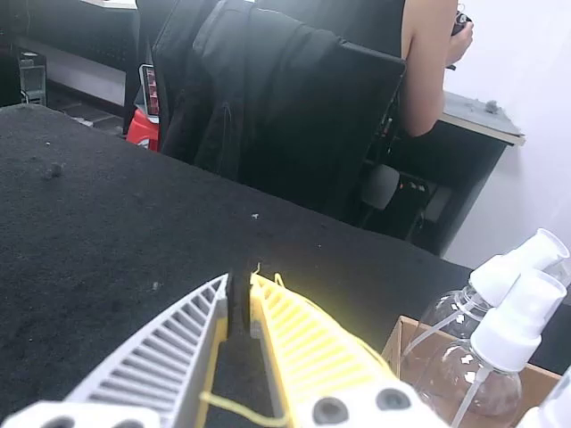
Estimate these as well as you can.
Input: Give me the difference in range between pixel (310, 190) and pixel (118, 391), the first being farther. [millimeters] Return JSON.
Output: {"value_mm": 644}
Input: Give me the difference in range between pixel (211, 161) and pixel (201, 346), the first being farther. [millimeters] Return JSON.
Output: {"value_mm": 634}
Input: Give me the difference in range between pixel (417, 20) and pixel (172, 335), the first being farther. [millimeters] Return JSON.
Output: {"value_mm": 570}
